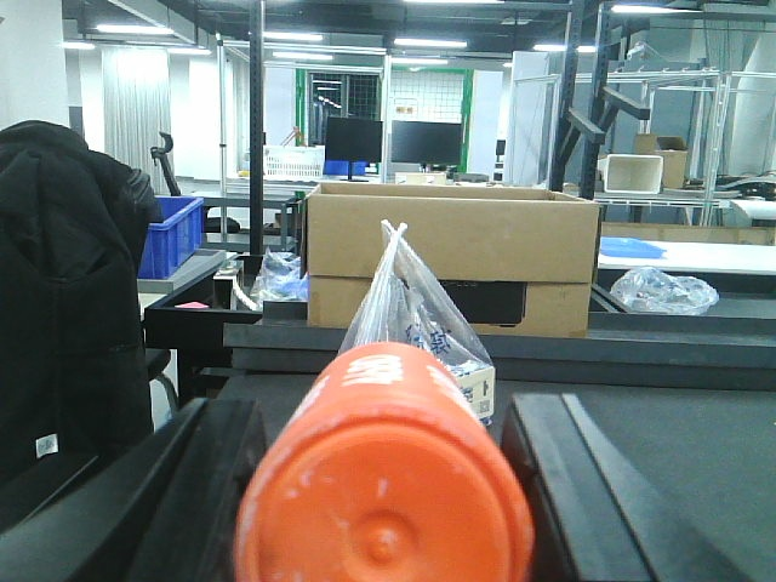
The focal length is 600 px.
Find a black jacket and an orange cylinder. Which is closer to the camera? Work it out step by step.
Black jacket: at (61, 303), depth ≈ 92.0 cm
Orange cylinder: at (386, 485), depth ≈ 8.2 cm
Compare the depths: 8.2 < 92.0
Closer to the camera: orange cylinder
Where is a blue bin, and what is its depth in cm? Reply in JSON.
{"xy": [170, 234], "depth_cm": 144.1}
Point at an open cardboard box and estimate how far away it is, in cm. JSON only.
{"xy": [449, 249], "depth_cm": 91.4}
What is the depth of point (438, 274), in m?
0.921
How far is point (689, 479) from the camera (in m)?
0.691
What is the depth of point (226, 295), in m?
1.447
